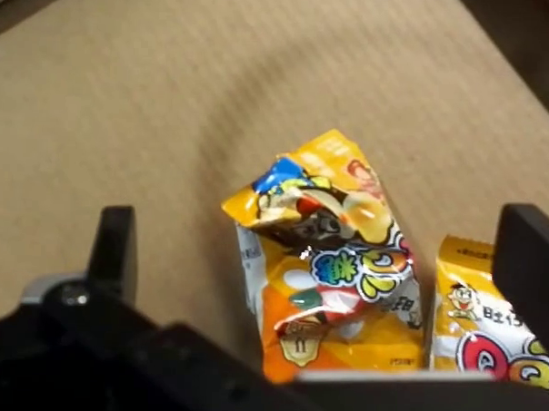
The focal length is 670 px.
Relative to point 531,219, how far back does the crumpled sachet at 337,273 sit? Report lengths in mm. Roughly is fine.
110 mm behind.
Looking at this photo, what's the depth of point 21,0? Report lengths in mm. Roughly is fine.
The camera is 295 mm from point 21,0.
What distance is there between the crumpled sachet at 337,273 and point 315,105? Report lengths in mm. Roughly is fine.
Looks like 85 mm.
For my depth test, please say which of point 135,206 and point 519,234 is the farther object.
Point 135,206 sits farther back.
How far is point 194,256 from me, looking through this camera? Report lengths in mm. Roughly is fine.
About 294 mm.
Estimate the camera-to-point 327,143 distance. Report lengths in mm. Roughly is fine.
I'd estimate 277 mm.
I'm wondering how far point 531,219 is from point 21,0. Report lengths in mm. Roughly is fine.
I get 244 mm.
